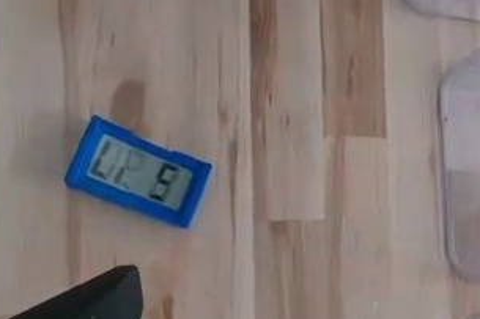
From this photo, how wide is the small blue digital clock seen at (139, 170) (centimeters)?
3.4
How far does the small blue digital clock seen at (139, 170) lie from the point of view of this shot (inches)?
9.8
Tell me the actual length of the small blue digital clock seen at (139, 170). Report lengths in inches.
2.4
